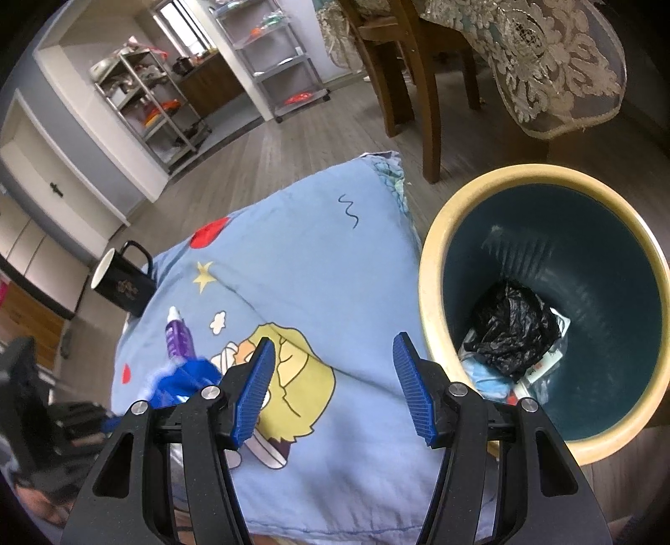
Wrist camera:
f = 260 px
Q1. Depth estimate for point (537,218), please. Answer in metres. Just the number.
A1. 0.211

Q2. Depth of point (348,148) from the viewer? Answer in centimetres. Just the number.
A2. 82.3

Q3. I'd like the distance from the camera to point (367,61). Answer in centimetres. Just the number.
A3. 60.1

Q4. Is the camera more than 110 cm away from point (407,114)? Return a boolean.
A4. False

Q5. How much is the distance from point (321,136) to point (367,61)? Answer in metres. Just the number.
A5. 0.403

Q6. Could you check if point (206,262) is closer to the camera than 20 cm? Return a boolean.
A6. False

